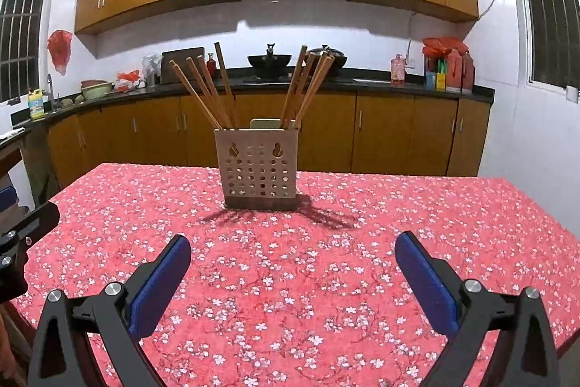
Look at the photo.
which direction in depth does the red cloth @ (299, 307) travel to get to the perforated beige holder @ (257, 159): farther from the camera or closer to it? farther
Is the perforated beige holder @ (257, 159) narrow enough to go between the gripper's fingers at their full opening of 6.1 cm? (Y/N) N
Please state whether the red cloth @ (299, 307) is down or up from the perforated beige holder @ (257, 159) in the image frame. down
